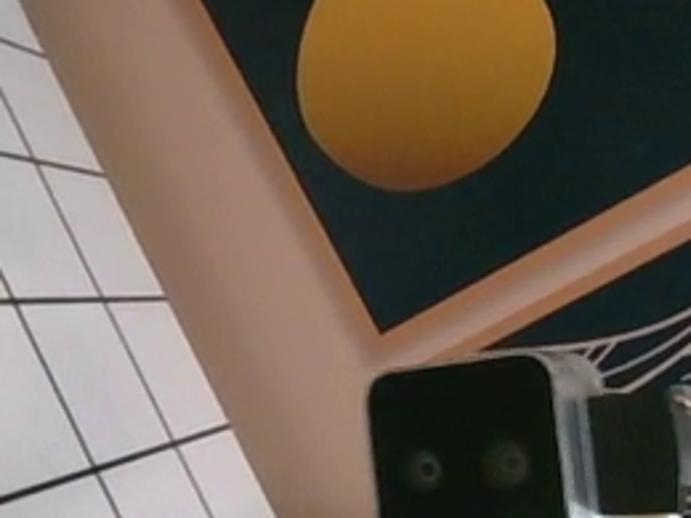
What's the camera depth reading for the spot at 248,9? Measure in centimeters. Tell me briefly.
The distance between the lens and the spot at 248,9 is 79.2 cm.
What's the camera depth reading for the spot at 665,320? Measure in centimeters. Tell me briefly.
The distance between the lens and the spot at 665,320 is 70.6 cm.
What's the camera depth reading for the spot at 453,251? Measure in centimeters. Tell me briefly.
The distance between the lens and the spot at 453,251 is 74.4 cm.
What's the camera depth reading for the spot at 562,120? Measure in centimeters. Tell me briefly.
The distance between the lens and the spot at 562,120 is 73.0 cm.
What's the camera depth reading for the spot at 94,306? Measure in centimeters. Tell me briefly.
The distance between the lens and the spot at 94,306 is 63.0 cm.
